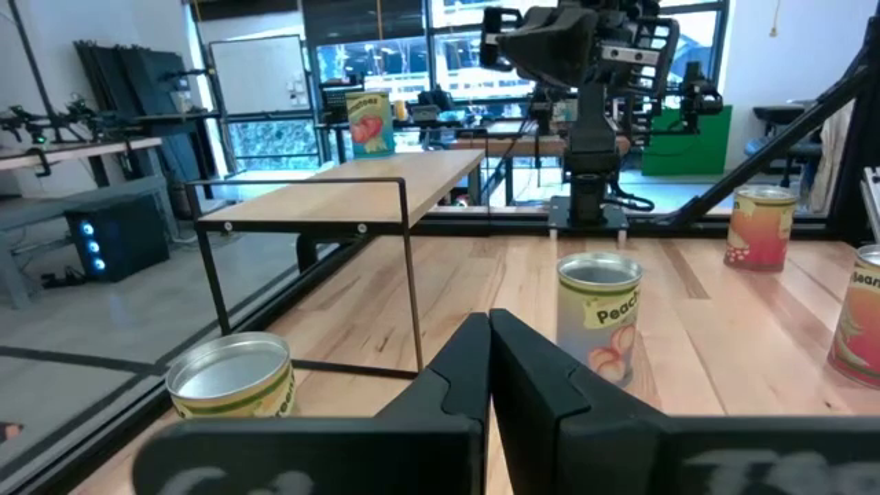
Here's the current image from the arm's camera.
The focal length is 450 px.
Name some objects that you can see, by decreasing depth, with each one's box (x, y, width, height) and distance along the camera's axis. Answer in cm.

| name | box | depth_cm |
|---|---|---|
| whiteboard | [210, 36, 101, 78] | 452.9 |
| green box | [642, 106, 90, 70] | 441.9 |
| black computer tower | [66, 195, 103, 87] | 282.7 |
| wooden shelf | [0, 138, 162, 32] | 262.5 |
| tin can | [345, 92, 50, 66] | 64.4 |
| tin can | [725, 186, 73, 85] | 54.3 |
| wooden shelf | [199, 150, 285, 77] | 52.1 |
| tin can | [557, 253, 85, 133] | 34.3 |
| tin can | [166, 333, 128, 85] | 27.1 |

